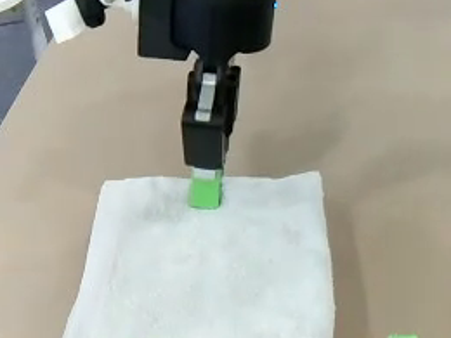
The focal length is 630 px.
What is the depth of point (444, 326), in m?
0.399
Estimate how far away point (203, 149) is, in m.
0.410
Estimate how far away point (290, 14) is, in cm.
75.7
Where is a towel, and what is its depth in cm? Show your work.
Position in the image: (226, 286)
Opposite edges: (81, 289), (332, 276)
Apparent size = sqrt((332 - 81)^2 + (289 - 276)^2) = 251 px
True size: about 18.1 cm
Depth = focal length * true size / apparent size = 630 * 18.1 / 251 = 45.4 cm
